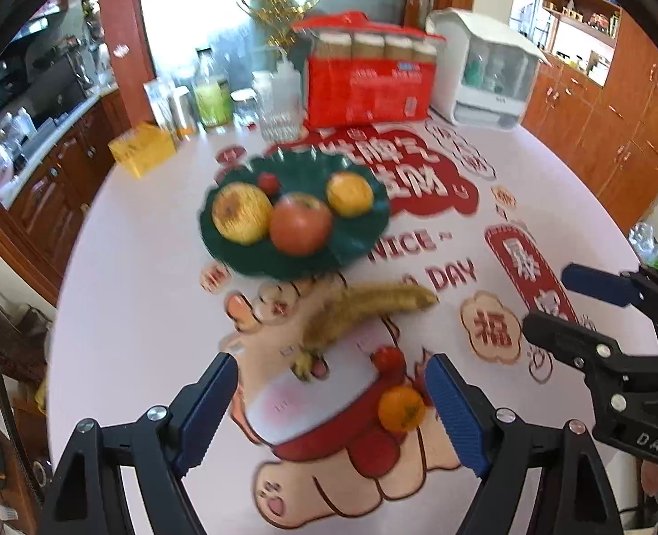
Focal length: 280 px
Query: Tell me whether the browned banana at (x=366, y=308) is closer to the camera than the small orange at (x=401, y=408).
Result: Nope.
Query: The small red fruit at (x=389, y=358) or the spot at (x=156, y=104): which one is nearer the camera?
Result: The small red fruit at (x=389, y=358).
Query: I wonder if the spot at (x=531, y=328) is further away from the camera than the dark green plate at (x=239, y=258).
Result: Nope.
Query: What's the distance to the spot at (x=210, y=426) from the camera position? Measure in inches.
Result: ~3.1 inches.
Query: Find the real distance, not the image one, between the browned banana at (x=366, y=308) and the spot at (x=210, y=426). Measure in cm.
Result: ~18.8 centimeters.
